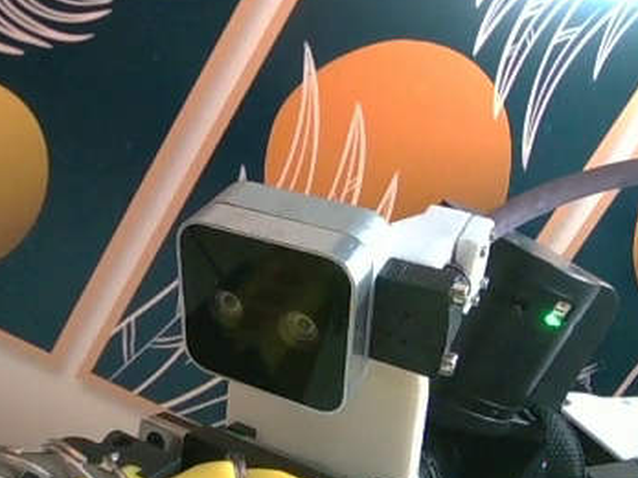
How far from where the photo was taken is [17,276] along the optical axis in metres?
0.640

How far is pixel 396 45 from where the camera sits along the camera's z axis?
0.641 metres

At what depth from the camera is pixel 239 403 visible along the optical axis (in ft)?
0.636

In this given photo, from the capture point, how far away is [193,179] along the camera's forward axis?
2.114ft

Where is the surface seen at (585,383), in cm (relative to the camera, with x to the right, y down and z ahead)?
(26.8, 14.7, 77.5)

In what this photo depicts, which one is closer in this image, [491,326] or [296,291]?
[296,291]

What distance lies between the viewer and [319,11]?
62.2 cm

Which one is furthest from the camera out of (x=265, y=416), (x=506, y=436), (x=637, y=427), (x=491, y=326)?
(x=637, y=427)

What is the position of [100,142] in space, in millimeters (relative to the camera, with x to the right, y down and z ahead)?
(-192, -85, 620)

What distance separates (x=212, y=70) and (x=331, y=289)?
1.644ft

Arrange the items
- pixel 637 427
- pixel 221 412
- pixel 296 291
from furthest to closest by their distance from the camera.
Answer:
pixel 221 412
pixel 637 427
pixel 296 291

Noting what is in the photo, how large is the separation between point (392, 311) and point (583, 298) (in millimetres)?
98

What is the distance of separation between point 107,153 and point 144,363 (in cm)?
20.5

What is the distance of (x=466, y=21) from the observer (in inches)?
25.43

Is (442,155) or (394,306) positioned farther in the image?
(442,155)

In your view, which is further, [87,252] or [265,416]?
[87,252]

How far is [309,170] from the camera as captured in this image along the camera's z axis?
0.660 meters

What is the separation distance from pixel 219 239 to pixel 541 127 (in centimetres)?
58.0

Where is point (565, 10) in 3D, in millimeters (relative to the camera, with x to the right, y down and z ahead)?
(211, -198, 658)

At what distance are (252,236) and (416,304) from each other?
38 mm

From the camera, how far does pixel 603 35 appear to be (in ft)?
2.201

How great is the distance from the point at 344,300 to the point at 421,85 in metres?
0.530

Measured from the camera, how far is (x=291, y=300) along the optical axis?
0.521 feet
